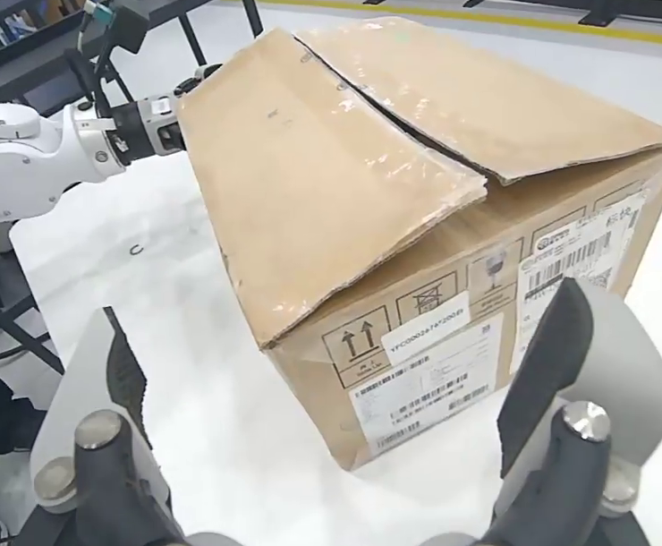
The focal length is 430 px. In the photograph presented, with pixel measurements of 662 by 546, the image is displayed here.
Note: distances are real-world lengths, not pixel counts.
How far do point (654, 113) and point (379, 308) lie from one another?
5.938ft

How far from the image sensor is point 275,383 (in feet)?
1.204

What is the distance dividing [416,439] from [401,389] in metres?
0.076

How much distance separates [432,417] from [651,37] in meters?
2.327

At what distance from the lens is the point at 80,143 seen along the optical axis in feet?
1.362

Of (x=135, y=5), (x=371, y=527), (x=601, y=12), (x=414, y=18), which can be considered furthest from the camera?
(x=414, y=18)

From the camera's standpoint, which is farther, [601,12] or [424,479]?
[601,12]

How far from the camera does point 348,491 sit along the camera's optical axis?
298 mm

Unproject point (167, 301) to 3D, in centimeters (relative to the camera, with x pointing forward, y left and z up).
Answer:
(46.1, 17.4, -3.7)

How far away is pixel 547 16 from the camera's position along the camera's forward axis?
7.150 feet

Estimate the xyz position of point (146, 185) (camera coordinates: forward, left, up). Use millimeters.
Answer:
(635, 272, 116)

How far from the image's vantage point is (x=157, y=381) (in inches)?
15.49

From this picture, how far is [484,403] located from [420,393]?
0.246ft

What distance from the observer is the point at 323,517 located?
0.956 feet

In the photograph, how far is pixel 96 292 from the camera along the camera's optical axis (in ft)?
1.618

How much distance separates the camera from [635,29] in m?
1.881

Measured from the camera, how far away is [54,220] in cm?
62.2

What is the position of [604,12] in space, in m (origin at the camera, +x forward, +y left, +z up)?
(2.016, -1.335, 1.264)

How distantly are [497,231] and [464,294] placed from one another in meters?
0.037

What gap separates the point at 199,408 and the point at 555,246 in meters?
0.298

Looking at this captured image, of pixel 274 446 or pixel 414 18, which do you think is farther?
pixel 414 18

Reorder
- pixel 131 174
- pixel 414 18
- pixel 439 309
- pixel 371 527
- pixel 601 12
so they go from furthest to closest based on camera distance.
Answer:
pixel 414 18
pixel 601 12
pixel 131 174
pixel 371 527
pixel 439 309

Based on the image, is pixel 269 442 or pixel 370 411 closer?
pixel 370 411
